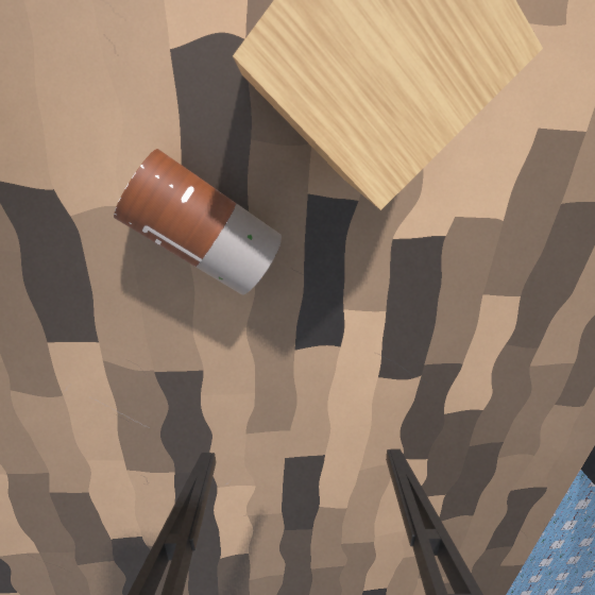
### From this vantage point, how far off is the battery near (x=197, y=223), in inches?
Approximately 5.6 in

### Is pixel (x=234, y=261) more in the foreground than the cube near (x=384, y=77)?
No

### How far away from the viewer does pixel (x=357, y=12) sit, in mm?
Approximately 93 mm

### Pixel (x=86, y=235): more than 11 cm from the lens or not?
Yes

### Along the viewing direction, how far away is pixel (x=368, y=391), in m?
Approximately 0.233 m

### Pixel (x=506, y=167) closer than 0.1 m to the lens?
No

